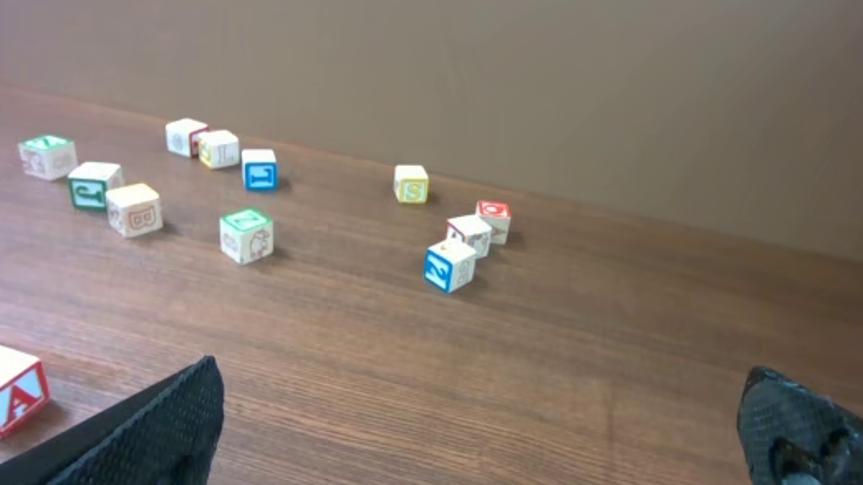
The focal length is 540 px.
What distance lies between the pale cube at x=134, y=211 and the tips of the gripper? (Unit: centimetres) 43.3
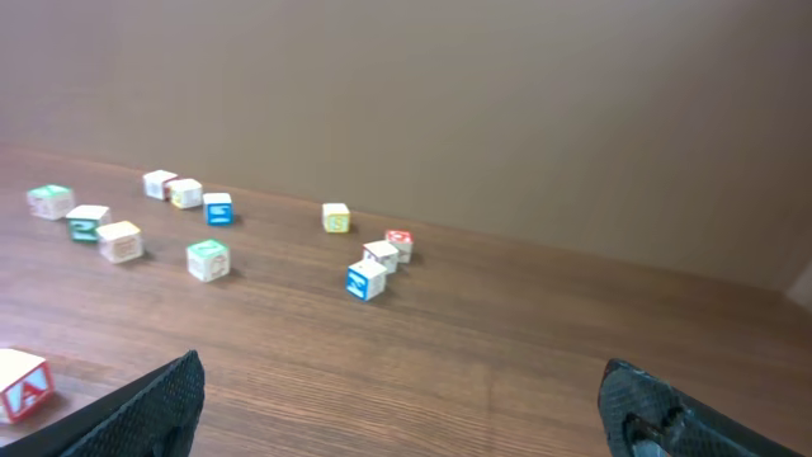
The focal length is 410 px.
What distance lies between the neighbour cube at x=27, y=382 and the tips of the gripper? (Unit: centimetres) 29.7
